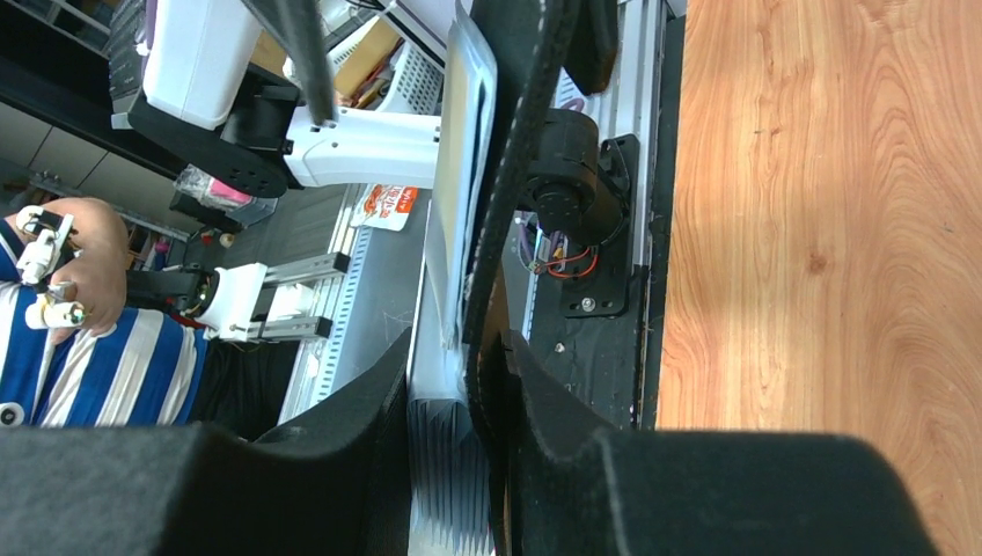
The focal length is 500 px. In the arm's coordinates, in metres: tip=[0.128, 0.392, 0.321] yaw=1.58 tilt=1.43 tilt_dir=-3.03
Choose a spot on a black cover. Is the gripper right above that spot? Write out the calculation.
Black cover: at (510, 173)
Spot straight below the gripper: (728, 469)
Offset right in the picture: about 0.052 m (measured in the arm's xy plane; from this camera angle, the point appears left of the landing spot)
Offset up in the picture: about -0.001 m
Picture right, in the arm's axes = (cos(yaw), sin(yaw)) = (cos(1.58), sin(1.58)) = (-0.009, 1.000)
Picture up, in the arm's axes = (-sin(yaw), cos(yaw)) = (-1.000, -0.009)
Move = offset right * picture right + offset up * picture up = 0.052 * (-0.009, 1.000) + (-0.001) * (-1.000, -0.009) = (0.001, 0.052) m
New position = tip + move = (0.128, 0.392) + (0.001, 0.052) = (0.129, 0.444) m
Length of the move = sqrt(0.001^2 + 0.052^2) = 0.052 m
Lined up (within 0.02 m)? 0.052 >= 0.02, so no
